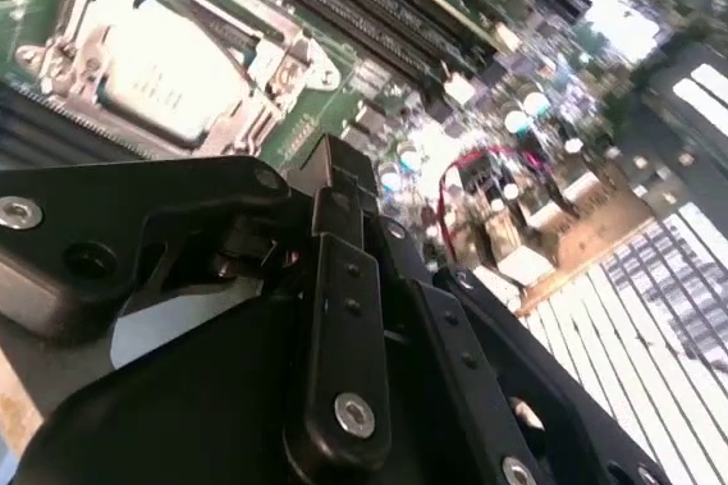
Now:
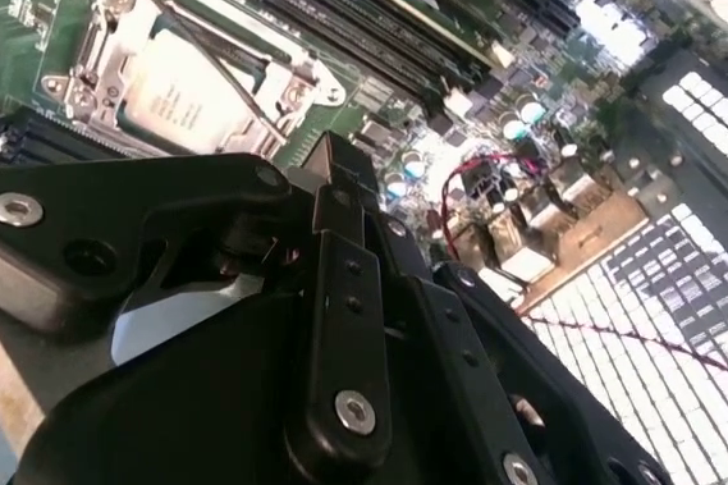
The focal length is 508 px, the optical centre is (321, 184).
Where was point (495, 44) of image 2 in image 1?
[501, 26]
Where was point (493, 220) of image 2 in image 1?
[490, 219]
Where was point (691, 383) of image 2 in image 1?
[697, 388]
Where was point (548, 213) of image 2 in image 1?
[548, 212]
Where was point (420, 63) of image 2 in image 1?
[420, 47]
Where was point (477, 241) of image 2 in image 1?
[474, 240]
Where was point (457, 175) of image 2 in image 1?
[455, 170]
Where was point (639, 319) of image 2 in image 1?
[642, 323]
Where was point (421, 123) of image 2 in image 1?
[419, 112]
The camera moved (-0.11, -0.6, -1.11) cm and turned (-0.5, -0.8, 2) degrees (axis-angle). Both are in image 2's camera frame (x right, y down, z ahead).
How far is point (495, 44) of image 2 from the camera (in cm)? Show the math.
Match in image 1: (501, 26)
Lens distortion: small
Corrected for the turn = (501, 26) rotated by (0.5, 0.8, -2) degrees = (504, 14)
Parallax in y = 14 - 44 = -30 px
Pixels from centre = 14 - 184 = -170 px
Depth = (focal length * move down - pixels from centre * move ahead) / parallax = (508 * (-0.6) - (-170) * (-1.11)) / (-30) = (-304.8 - 188.7) / (-30) = -493.5 / (-30) = 16.4 cm
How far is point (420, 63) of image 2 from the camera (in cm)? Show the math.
Match in image 1: (420, 47)
Lens distortion: small
Corrected for the turn = (420, 47) rotated by (0.5, 0.8, -2) degrees = (423, 38)
Parallax in y = 38 - 63 = -25 px
Pixels from centre = 38 - 184 = -146 px
Depth = (focal length * move down - pixels from centre * move ahead) / parallax = (508 * (-0.6) - (-146) * (-1.11)) / (-25) = (-304.8 - 162.06) / (-25) = -466.86 / (-25) = 18.7 cm
